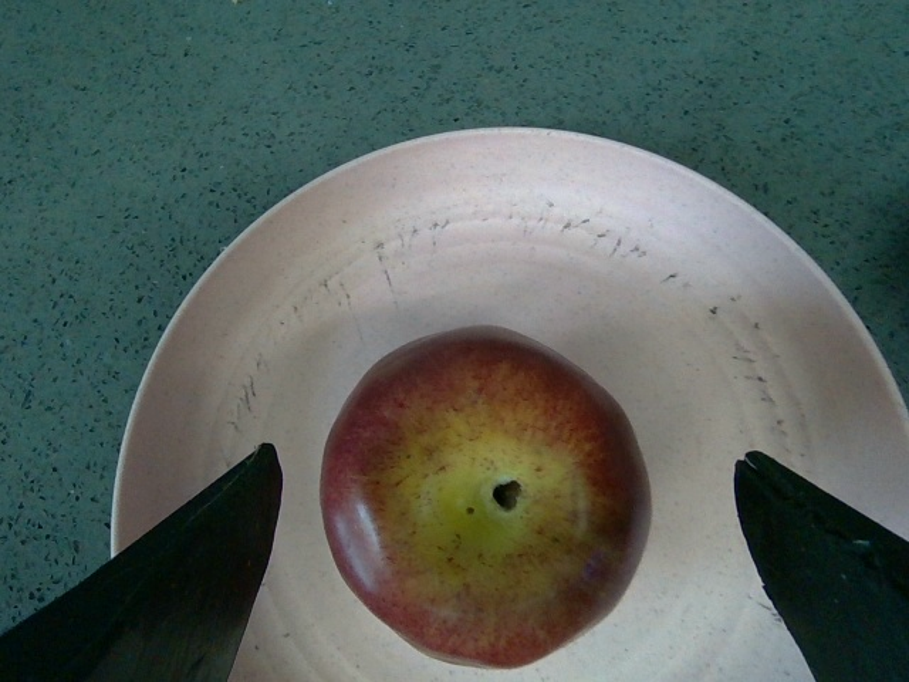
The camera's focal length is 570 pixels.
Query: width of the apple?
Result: 7.0 centimetres
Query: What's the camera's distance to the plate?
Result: 20.3 centimetres
